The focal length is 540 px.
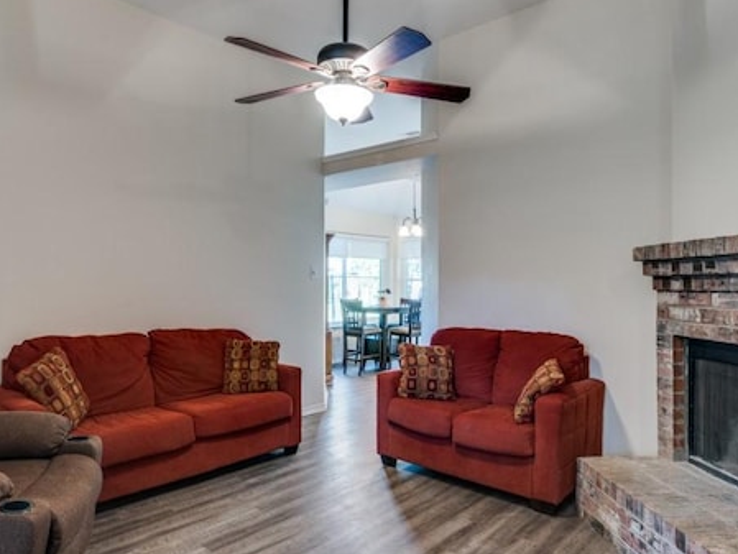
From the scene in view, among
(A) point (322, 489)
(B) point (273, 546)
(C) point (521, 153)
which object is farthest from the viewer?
(C) point (521, 153)

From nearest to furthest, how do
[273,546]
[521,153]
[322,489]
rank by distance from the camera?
[273,546] → [322,489] → [521,153]

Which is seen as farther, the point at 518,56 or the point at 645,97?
the point at 518,56

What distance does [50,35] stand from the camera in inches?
139

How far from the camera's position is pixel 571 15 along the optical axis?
389 centimetres

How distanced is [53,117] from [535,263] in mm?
3438

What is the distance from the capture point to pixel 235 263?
4619 millimetres

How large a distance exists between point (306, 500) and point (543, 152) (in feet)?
9.65

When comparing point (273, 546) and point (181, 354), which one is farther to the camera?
point (181, 354)

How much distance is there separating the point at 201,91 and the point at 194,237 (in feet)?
3.85

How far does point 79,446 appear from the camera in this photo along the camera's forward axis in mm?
2435

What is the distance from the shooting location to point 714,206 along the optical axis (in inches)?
107

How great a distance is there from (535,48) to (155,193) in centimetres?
303

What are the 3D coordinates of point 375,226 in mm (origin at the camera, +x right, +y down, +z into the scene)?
(130, -929, 10081)

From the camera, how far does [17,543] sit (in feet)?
5.42

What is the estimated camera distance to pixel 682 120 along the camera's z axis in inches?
118

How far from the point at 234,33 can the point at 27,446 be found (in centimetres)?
347

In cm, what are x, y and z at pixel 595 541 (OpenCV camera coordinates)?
(113, 132, 256)

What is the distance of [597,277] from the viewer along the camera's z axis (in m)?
3.69

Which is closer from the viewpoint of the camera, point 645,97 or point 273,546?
point 273,546

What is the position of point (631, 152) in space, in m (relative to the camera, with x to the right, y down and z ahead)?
(1.74, -0.82, 3.56)

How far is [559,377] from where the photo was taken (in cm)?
294

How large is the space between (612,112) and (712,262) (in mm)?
1518
